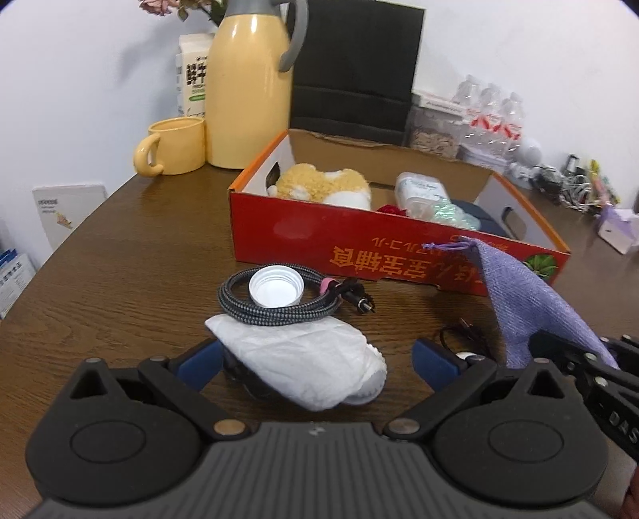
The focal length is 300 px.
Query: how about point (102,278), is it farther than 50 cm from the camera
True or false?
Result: false
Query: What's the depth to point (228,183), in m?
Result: 0.400 m or so.
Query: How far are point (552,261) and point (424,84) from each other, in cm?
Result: Roughly 52.9 cm.
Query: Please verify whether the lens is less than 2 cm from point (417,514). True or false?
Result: false
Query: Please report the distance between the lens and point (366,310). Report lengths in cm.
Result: It's 19.2 cm away.
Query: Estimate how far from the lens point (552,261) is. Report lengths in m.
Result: About 0.222 m.
